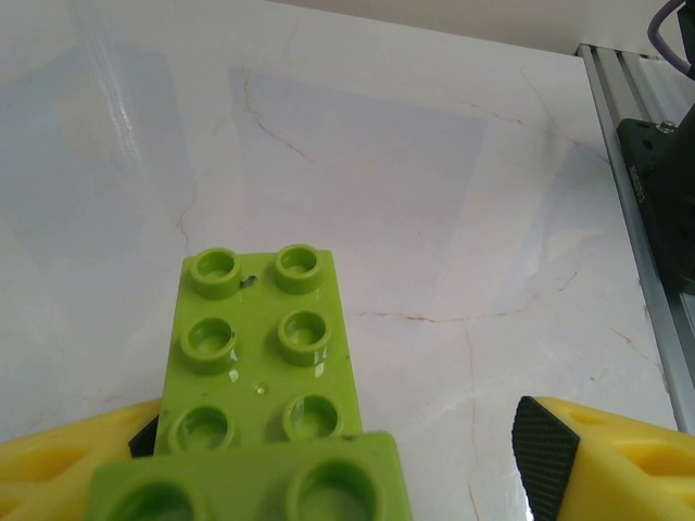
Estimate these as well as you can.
(1) Find the real distance, not the image one, between the aluminium rail near [633, 217] and the long lime green lego brick near [258, 344]. (Unit: inches)
Solution: 11.8
(2) What is the distance between the camera and the aluminium rail near [633, 217] in inches?
Solution: 11.3
(3) How much more distant than the long lime green lego brick near [258, 344] is point [601, 56] in inches?
Solution: 16.5
(4) distance from point [215, 85] to point [205, 358] in inches?
Solution: 14.1
(5) depth of point [328, 101]
(Unit: inches)
Solution: 14.5
